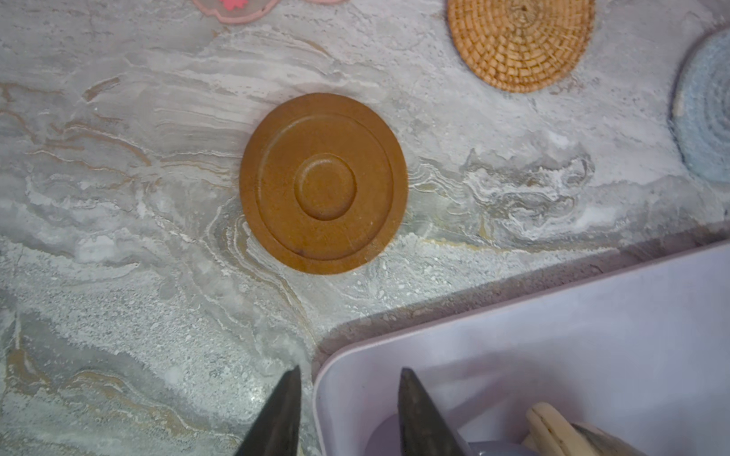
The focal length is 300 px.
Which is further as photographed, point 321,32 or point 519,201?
point 519,201

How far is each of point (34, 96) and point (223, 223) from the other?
129mm

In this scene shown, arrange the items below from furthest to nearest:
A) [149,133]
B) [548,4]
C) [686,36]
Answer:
[686,36] → [548,4] → [149,133]

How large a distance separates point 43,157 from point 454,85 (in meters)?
0.266

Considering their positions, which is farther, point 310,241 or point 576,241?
point 576,241

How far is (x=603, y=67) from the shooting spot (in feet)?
0.742

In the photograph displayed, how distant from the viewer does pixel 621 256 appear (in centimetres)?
25.0

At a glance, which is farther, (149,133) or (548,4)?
(548,4)

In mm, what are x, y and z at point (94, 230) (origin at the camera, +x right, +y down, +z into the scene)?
(-171, 1, 181)

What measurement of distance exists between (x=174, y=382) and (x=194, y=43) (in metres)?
0.209

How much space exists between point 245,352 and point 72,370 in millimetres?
110

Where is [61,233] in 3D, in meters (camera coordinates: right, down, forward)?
(-0.190, 0.003, 0.178)

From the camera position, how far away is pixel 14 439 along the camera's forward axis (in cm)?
18.9

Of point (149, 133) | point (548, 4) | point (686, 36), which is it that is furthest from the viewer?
point (686, 36)

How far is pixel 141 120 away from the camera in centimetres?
17.8

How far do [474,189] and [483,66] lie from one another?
0.258 feet

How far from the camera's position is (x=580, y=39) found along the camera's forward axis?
0.702 feet

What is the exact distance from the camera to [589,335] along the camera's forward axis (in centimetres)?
25.0

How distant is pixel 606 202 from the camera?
241mm

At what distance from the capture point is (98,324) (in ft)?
0.620

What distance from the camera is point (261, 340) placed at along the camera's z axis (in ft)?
0.686

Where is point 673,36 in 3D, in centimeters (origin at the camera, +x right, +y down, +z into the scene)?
(23.2, -13.6, 23.2)

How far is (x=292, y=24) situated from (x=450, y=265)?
18.8 centimetres
